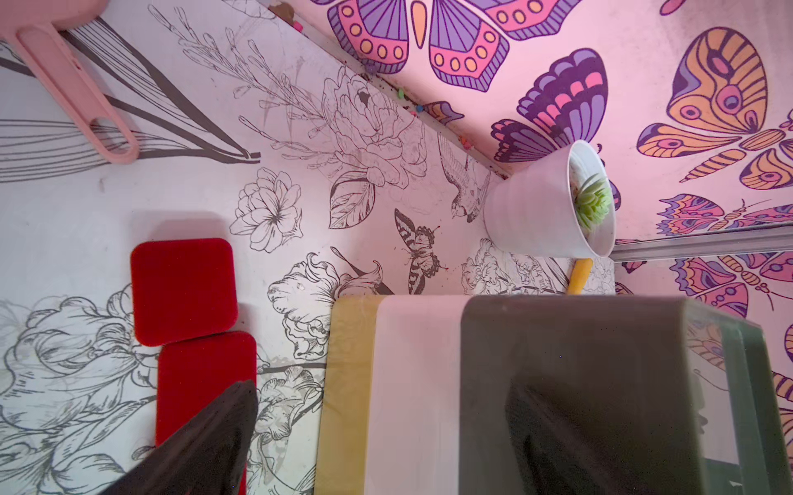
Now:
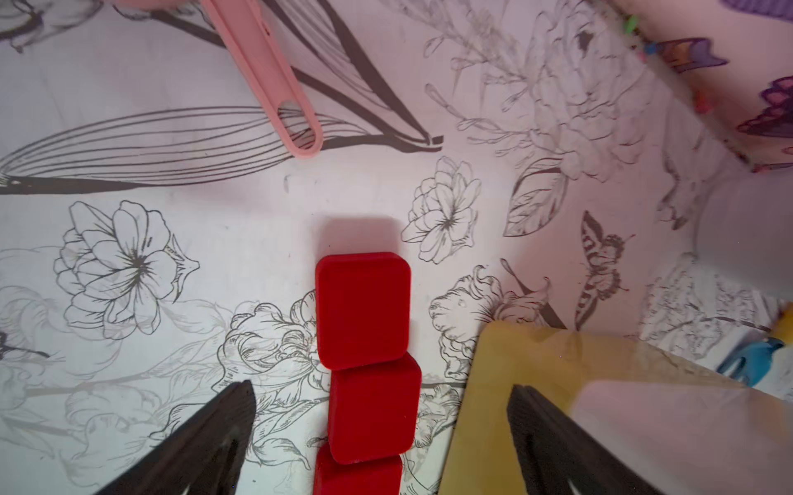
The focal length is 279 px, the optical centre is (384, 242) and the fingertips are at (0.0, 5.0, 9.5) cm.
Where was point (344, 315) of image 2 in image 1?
[163, 290]
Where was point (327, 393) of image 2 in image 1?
[156, 388]
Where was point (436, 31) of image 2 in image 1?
[243, 82]
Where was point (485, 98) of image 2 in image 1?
[293, 128]
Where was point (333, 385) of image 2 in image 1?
[158, 369]
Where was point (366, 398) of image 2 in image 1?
[194, 373]
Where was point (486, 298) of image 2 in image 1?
[323, 280]
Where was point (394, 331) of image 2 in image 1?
[223, 303]
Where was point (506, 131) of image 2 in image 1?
[315, 151]
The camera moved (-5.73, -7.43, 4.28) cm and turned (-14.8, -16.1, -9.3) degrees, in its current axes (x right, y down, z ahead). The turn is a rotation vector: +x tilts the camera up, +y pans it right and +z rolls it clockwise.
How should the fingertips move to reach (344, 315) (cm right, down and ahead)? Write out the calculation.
In image 1: (163, 290)
Lens distortion: small
With the camera's turn undone = (163, 290) rotated by (14.8, 16.1, 9.3) degrees = (270, 190)
Shift in y = 190 − 315 = -125 px
Pixels from centre = 190 − 242 = -52 px
Depth = (focal length × move down − pixels from centre × move ahead) / shift = (279 × (-7.43) − (-52) × 4.28) / (-125) = (-2072.97 − (-222.56)) / (-125) = -1850.41 / (-125) = 14.8 cm
Right of the camera ≈ -2.1 cm
Down from the camera ≈ 3.6 cm
From the fingertips = (right, down, depth) − fingertips = (-2.1, 3.6, 14.8) − (0.0, 5.0, 9.5) = (-2.1, -1.4, 5.3) cm
Between the fingers? no
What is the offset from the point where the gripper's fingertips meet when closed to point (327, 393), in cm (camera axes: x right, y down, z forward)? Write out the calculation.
In image 1: (156, 388)
Lens distortion: small
With the camera's turn undone = (156, 388) rotated by (14.8, 16.1, 9.3) degrees = (265, 267)
Shift in y = 267 − 393 = -126 px
Pixels from centre = 267 − 242 = 25 px
Depth = (focal length × move down − pixels from centre × move ahead) / shift = (279 × (-7.43) − 25 × 4.28) / (-126) = (-2072.97 − 107) / (-126) = -2179.97 / (-126) = 17.3 cm
Right of the camera ≈ -3.5 cm
Down from the camera ≈ 8.8 cm
From the fingertips = (right, down, depth) − fingertips = (-3.5, 8.8, 17.3) − (0.0, 5.0, 9.5) = (-3.5, 3.8, 7.8) cm
Between the fingers? no
